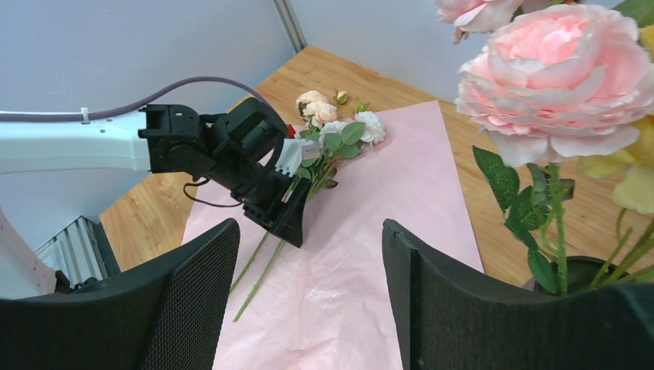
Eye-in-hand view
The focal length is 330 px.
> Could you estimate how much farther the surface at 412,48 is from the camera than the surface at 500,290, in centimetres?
56.1 cm
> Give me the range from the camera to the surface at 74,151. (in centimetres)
35.5 cm
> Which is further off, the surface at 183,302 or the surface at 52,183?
The surface at 52,183
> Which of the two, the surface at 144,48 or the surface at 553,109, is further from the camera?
The surface at 144,48
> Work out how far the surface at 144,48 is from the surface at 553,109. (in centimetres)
80.0 cm
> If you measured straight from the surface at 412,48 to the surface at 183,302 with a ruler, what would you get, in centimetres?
65.0 cm
